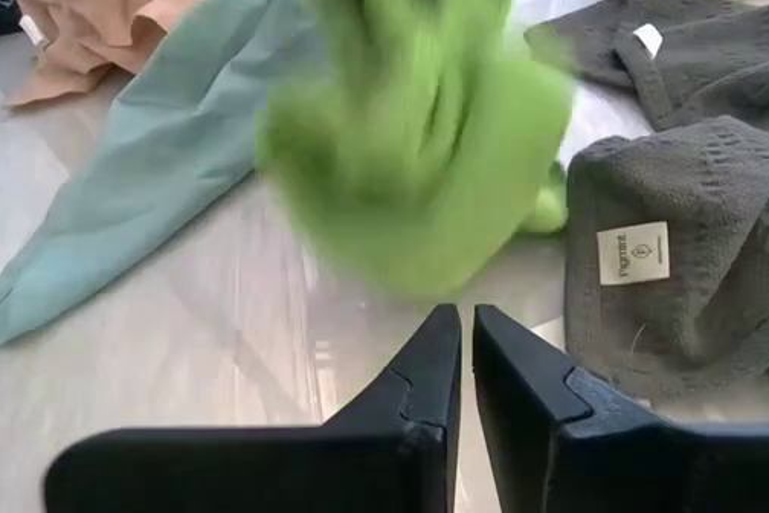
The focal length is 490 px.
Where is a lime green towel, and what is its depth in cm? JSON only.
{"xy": [408, 141], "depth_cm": 14.7}
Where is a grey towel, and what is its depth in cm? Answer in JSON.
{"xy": [768, 177], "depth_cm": 19.3}
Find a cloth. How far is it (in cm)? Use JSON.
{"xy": [174, 156], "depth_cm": 30.3}
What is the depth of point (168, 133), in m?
0.308
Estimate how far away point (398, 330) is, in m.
0.216
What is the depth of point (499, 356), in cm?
8.1
